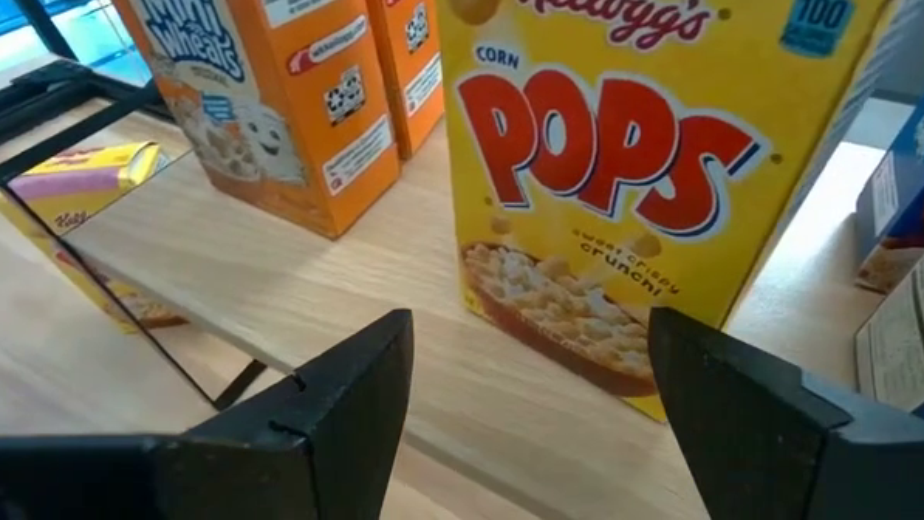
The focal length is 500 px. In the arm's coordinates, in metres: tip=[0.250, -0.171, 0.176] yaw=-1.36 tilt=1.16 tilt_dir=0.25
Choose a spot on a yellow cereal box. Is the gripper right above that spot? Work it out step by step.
Yellow cereal box: at (650, 78)
Where the gripper would land: (538, 418)
Error right in the image ≈ 0.019 m
Error up in the image ≈ 0.010 m
Image right, in the arm's axes = (cos(yaw), sin(yaw)) = (cos(-1.36), sin(-1.36)) = (0.209, -0.978)
Image up, in the arm's axes = (-sin(yaw), cos(yaw)) = (0.978, 0.209)
Move = error right × image right + error up × image up = 0.019 × (0.209, -0.978) + 0.010 × (0.978, 0.209) = (0.014, -0.016) m
Goal = tip + move = (0.250, -0.171) + (0.014, -0.016) = (0.264, -0.187) m
Distance to move = √(0.014² + (-0.016)²) = 0.021 m
Lined up (within 0.02 m)? 0.021 ≥ 0.02, so no
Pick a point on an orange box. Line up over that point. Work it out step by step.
Orange box: at (254, 37)
Where the gripper would land: (538, 418)
Error right in the image ≈ -0.072 m
Error up in the image ≈ 0.071 m
Image right, in the arm's axes = (cos(yaw), sin(yaw)) = (cos(-1.36), sin(-1.36)) = (0.209, -0.978)
Image up, in the arm's axes = (-sin(yaw), cos(yaw)) = (0.978, 0.209)
Move = error right × image right + error up × image up = -0.072 × (0.209, -0.978) + 0.071 × (0.978, 0.209) = (0.054, 0.085) m
Goal = tip + move = (0.250, -0.171) + (0.054, 0.085) = (0.304, -0.086) m
Distance to move = √(0.054² + 0.085²) = 0.101 m
Lined up already (within 0.02 m)? 0.101 ≥ 0.02, so no
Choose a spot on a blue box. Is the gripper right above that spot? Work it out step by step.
Blue box: at (918, 192)
Where the gripper would land: (538, 418)
Error right in the image ≈ 0.109 m
Error up in the image ≈ 0.044 m
Image right, in the arm's axes = (cos(yaw), sin(yaw)) = (cos(-1.36), sin(-1.36)) = (0.209, -0.978)
Image up, in the arm's axes = (-sin(yaw), cos(yaw)) = (0.978, 0.209)
Move = error right × image right + error up × image up = 0.109 × (0.209, -0.978) + 0.044 × (0.978, 0.209) = (0.066, -0.097) m
Goal = tip + move = (0.250, -0.171) + (0.066, -0.097) = (0.316, -0.268) m
Distance to move = √(0.066² + (-0.097)²) = 0.117 m
Lined up (within 0.02 m)? 0.117 ≥ 0.02, so no
